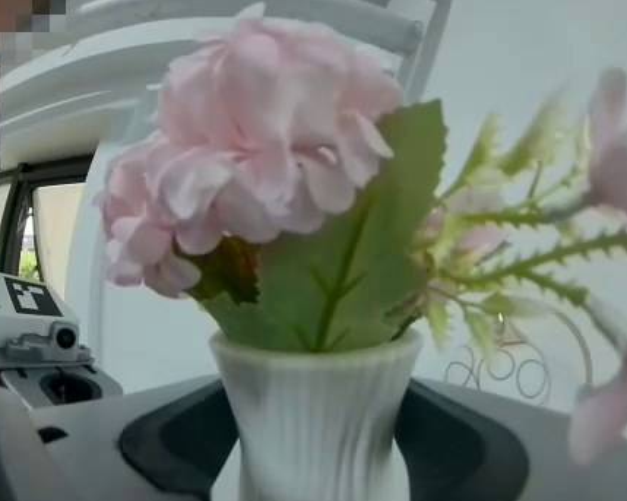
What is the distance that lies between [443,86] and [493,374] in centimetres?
67.4

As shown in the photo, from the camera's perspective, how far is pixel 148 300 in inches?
21.09

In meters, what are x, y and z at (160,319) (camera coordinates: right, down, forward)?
(-0.437, 0.187, 0.532)

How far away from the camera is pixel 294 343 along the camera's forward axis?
60 millimetres

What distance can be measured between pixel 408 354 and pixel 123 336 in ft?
2.49

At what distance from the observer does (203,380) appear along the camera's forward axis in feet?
0.23

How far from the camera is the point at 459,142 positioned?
44.1cm

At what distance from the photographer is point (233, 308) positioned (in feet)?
0.20

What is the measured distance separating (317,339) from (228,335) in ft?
0.09

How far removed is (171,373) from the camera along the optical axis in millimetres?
502

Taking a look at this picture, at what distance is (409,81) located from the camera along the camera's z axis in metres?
0.64

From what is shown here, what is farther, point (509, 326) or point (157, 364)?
point (157, 364)

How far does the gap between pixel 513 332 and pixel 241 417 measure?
28.1 cm

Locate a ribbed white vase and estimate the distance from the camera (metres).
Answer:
(317, 473), 0.052 metres

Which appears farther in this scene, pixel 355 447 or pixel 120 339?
pixel 120 339

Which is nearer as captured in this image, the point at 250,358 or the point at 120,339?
the point at 250,358

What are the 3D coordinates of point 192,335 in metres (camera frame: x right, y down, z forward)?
(-0.341, 0.232, 0.543)

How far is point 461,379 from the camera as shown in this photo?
0.19 m
